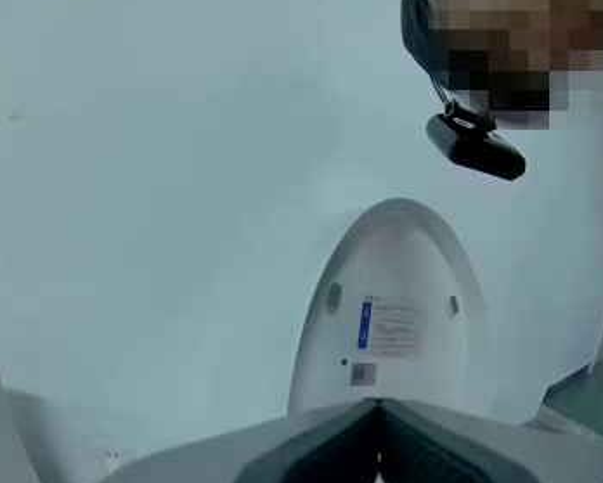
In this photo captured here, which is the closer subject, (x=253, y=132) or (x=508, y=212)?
(x=253, y=132)

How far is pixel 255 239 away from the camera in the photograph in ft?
1.334

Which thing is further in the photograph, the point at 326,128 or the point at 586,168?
the point at 586,168

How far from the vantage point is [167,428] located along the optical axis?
36.1 cm

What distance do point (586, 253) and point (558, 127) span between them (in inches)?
25.92

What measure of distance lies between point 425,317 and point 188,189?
44.9 cm

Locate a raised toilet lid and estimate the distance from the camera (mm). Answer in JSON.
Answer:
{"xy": [390, 302], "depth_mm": 418}

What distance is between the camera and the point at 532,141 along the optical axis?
23.72 inches

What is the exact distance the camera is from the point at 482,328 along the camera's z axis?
0.419 m

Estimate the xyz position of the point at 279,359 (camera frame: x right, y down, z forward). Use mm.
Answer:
(-42, 191, 410)

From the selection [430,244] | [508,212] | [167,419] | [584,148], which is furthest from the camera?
[584,148]

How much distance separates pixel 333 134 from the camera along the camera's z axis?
0.438 meters

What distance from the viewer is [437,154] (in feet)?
1.629

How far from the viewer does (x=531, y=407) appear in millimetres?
700

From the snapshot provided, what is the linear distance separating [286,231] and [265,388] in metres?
0.261

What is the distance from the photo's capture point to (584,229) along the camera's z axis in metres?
0.763

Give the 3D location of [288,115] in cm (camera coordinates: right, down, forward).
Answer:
(-2.7, -20.6, 42.0)

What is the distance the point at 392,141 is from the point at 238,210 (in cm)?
30.7
